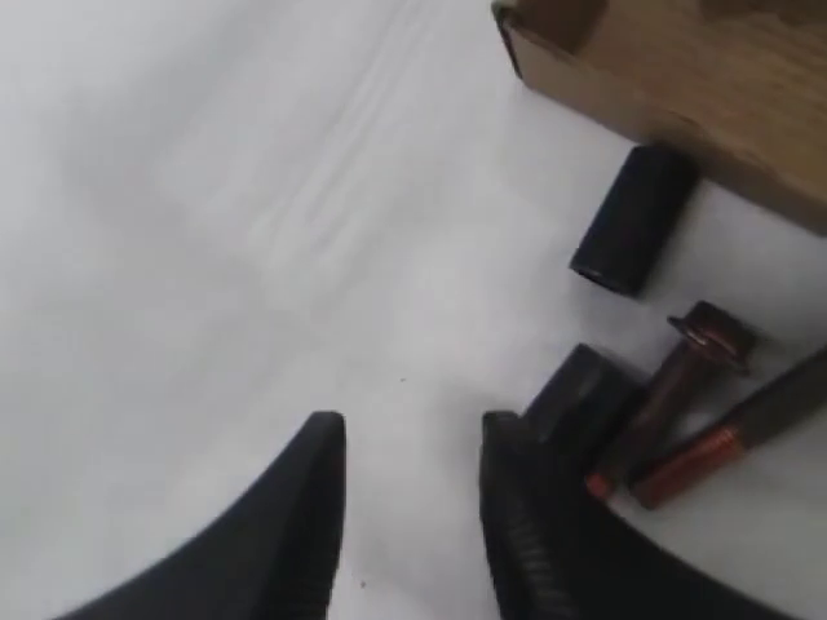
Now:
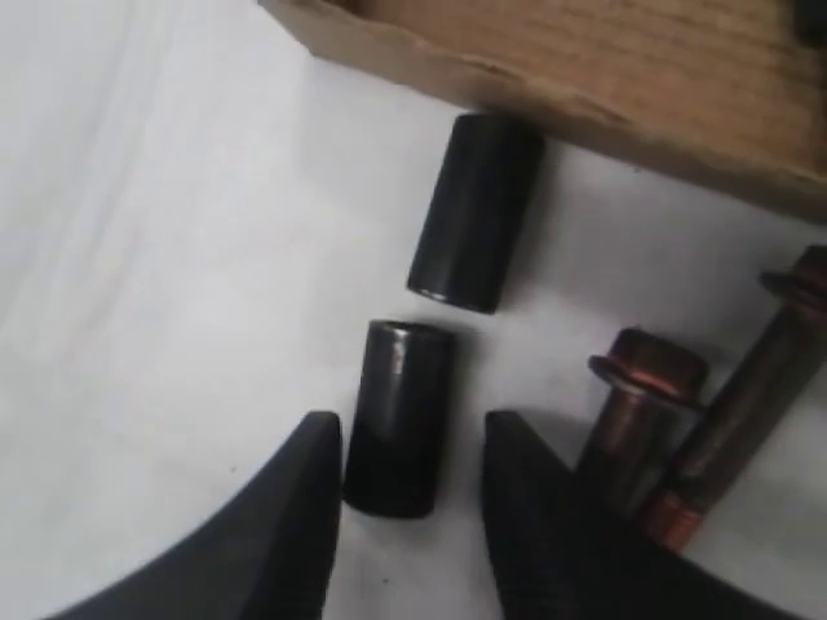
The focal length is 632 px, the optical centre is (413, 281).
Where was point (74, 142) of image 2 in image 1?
[319, 119]
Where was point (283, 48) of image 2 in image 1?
[496, 75]
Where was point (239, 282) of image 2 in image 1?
[429, 244]
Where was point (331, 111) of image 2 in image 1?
[525, 128]
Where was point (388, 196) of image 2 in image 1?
[558, 199]
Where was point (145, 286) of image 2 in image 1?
[355, 234]
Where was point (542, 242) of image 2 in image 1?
[676, 253]
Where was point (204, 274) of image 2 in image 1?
[403, 233]
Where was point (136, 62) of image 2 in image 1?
[378, 67]
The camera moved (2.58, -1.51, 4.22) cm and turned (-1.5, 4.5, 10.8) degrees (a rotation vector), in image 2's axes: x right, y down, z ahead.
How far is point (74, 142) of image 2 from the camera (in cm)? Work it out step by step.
Match in image 1: (319, 119)
Lens distortion: small
Without the rotation = (319, 119) rotated by (1.5, -4.5, -10.8) degrees = (236, 124)
Parallax in x = 236 − 74 = 162 px
Pixels from centre = 236 − 413 = -177 px
Depth = (focal length × move right − pixels from centre × move ahead) ÷ parallax = (632 × 2.58 − (-177) × 4.22) ÷ 162 = (1630.56 − (-746.94)) ÷ 162 = 2377.5 ÷ 162 = 14.7 cm
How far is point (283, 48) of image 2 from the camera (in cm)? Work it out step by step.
Match in image 1: (496, 75)
Lens distortion: small
Without the rotation = (496, 75) rotated by (1.5, -4.5, -10.8) degrees = (405, 50)
Parallax in x = 405 − 283 = 122 px
Pixels from centre = 405 − 413 = -8 px
Depth = (focal length × move right − pixels from centre × move ahead) ÷ parallax = (632 × 2.58 − (-8) × 4.22) ÷ 122 = (1630.56 − (-33.76)) ÷ 122 = 1664.32 ÷ 122 = 13.6 cm
